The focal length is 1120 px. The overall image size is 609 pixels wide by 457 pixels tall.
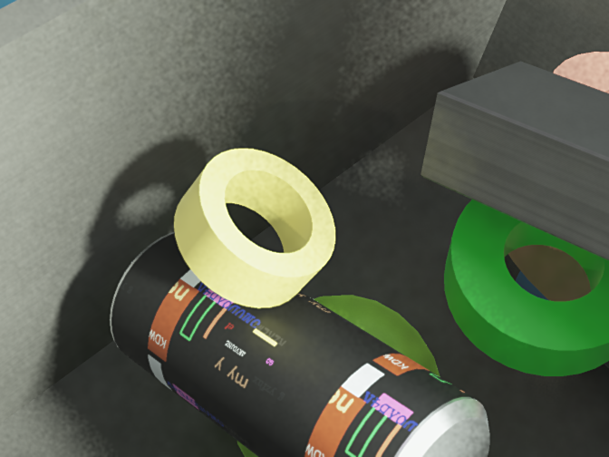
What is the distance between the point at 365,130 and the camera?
0.54 meters

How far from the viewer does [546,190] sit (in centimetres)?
33.0

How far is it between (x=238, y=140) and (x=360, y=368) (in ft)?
0.43

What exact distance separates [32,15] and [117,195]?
0.355 feet

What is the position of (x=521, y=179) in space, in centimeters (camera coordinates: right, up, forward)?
(6.4, 1.4, 33.4)

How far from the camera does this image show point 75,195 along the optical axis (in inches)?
14.60

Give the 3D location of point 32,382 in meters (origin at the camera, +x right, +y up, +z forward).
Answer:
(-0.110, -0.062, 0.453)

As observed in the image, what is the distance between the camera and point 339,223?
53.8 cm

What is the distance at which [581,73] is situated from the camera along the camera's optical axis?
1.419ft

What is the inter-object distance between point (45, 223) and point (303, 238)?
0.09 m

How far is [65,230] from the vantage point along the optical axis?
383 mm

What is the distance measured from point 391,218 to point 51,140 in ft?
0.79

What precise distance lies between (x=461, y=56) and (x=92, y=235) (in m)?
0.24

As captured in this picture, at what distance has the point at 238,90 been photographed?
40.5cm

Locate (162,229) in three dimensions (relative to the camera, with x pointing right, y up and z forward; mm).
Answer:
(-56, -1, 442)

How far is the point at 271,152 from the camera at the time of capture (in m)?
0.47

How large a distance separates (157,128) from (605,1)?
23.7cm

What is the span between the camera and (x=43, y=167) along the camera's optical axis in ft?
1.13
